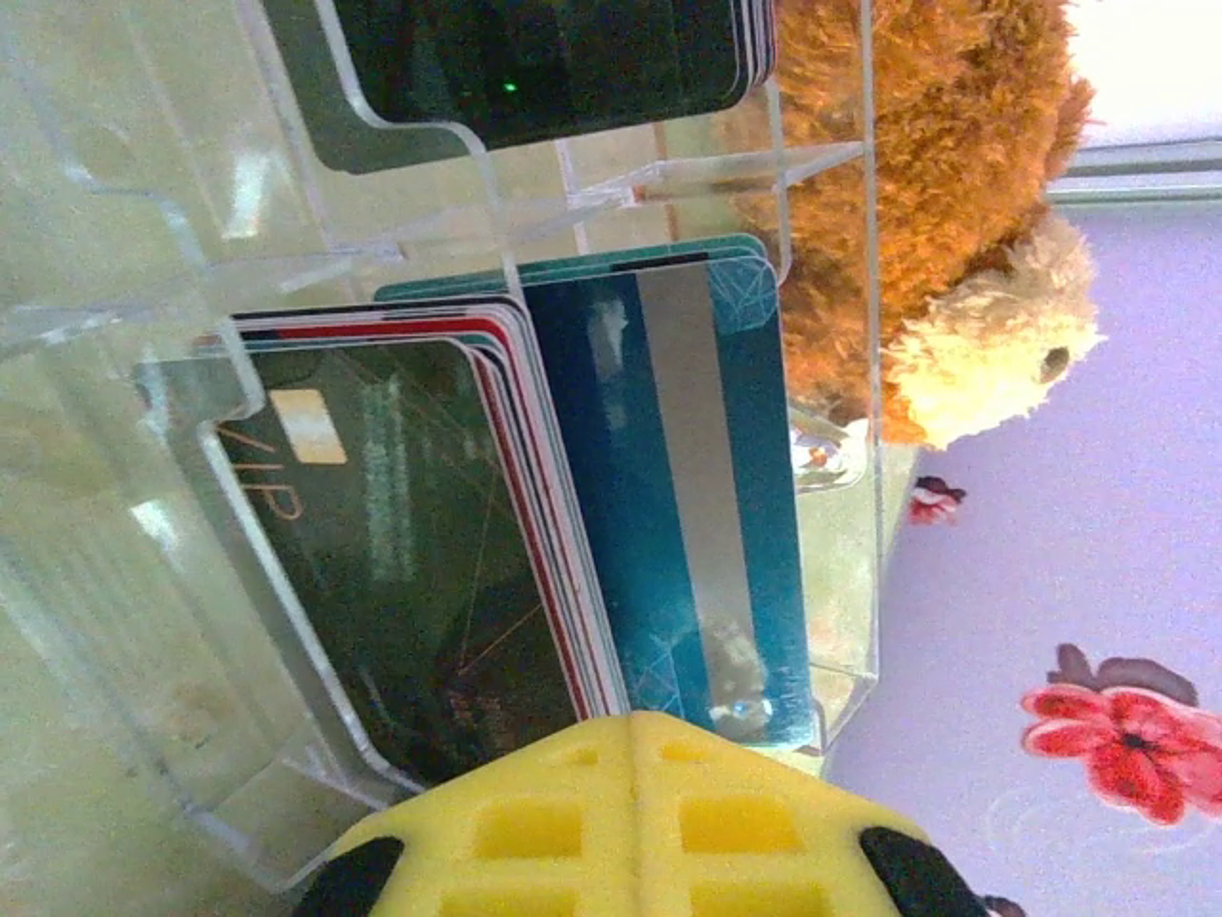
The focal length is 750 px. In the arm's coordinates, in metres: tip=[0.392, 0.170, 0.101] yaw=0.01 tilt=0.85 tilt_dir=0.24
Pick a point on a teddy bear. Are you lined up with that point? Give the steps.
Teddy bear: pixel (917, 211)
Going straight down, the gripper lands at: (296, 569)
Gap right in the image ≈ 0.148 m
Gap up in the image ≈ 0.071 m
Image right, in the arm's axes = (cos(yaw), sin(yaw)) = (cos(0.01), sin(0.01)) = (1.000, 0.010)
Image up, in the arm's axes = (-sin(yaw), cos(yaw)) = (-0.010, 1.000)
Move = gap right · image right + gap up · image up = 0.148 · (1.000, 0.010) + 0.071 · (-0.010, 1.000) = (0.147, 0.072) m
Target = tip + move = (0.392, 0.170) + (0.147, 0.072) = (0.539, 0.242) m
Distance to move = √(0.147² + 0.072²) = 0.164 m
Lined up (within 0.02 m)? 0.164 ≥ 0.02, so no
